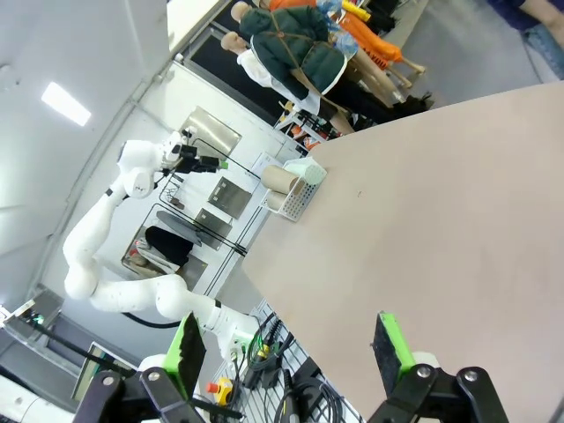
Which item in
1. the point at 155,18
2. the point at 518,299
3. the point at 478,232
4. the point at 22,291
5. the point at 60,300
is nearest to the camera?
the point at 518,299

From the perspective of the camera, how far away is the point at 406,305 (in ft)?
1.451

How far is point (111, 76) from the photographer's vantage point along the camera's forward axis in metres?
2.804

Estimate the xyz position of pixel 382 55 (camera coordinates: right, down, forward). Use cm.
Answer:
(92.1, -156.3, 265.2)

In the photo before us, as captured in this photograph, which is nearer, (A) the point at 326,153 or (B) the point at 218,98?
(A) the point at 326,153

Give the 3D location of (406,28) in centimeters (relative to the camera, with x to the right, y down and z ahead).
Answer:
(166.9, -265.4, 362.9)

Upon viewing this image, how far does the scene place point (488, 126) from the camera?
0.466 meters

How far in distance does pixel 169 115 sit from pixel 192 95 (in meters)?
0.417

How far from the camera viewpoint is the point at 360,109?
2.181m

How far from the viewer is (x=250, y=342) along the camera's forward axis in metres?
1.039

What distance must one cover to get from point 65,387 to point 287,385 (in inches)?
117.24

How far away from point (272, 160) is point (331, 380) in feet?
13.286

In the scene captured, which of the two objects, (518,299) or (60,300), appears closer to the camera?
(518,299)

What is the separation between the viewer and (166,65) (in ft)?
12.584

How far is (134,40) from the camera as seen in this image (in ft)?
9.003

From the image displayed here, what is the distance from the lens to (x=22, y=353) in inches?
89.75

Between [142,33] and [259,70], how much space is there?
168.9 cm

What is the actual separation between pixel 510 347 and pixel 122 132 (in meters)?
4.437

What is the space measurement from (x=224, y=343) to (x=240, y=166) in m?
3.405

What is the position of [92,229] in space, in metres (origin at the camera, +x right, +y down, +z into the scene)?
(-0.574, 0.024, 0.836)

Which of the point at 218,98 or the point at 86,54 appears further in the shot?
the point at 218,98

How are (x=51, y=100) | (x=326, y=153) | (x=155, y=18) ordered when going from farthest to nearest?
(x=155, y=18), (x=51, y=100), (x=326, y=153)

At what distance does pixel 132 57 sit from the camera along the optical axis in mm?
2965
